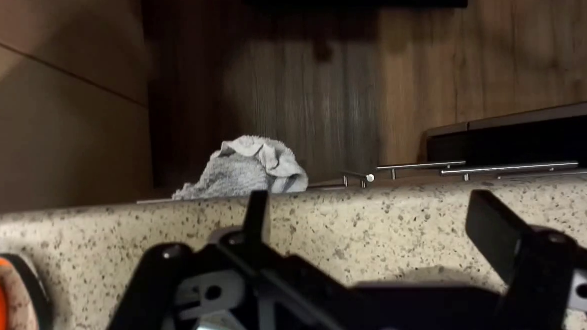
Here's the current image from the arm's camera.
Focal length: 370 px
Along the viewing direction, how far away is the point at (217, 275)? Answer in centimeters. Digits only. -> 11.3
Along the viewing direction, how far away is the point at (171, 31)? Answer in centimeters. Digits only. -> 110.7
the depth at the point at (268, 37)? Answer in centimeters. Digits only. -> 113.2
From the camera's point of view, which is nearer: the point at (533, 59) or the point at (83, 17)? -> point at (83, 17)
